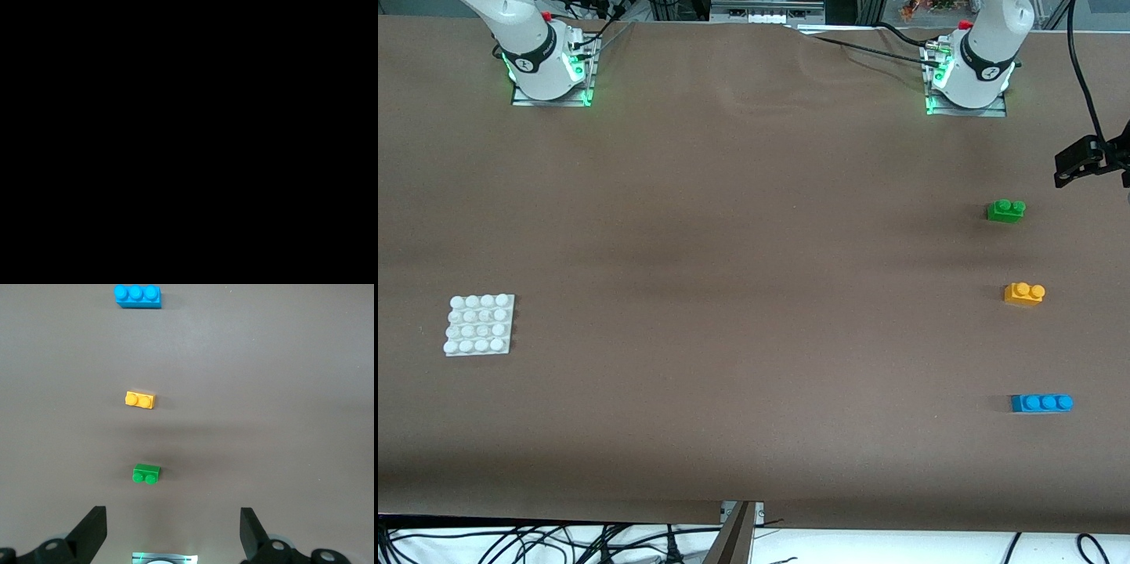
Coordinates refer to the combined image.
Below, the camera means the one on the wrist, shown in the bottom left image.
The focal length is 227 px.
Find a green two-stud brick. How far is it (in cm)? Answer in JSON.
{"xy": [146, 474], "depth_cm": 57.2}
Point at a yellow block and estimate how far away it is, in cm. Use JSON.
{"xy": [140, 400], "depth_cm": 52.9}
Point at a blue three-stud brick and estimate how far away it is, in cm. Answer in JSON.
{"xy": [138, 295], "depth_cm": 46.9}
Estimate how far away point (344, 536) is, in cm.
66.3
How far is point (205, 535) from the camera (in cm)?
66.4
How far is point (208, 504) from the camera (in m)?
0.639
